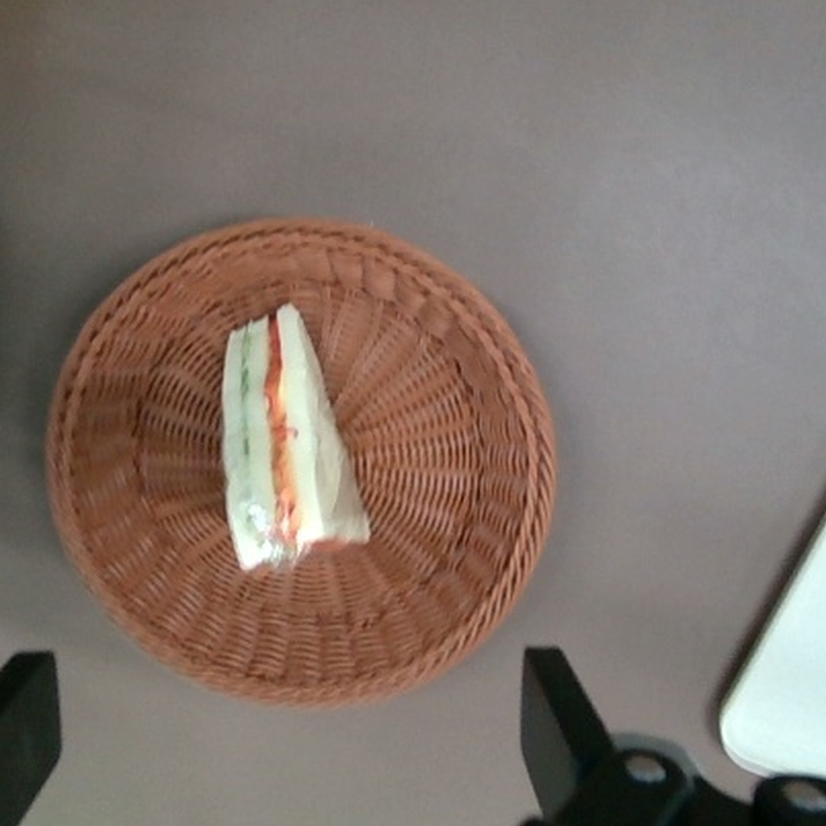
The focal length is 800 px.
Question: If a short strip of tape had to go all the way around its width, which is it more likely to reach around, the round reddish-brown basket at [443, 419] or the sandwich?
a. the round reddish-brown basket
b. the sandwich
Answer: b

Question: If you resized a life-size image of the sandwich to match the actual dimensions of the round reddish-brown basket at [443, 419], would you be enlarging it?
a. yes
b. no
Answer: a

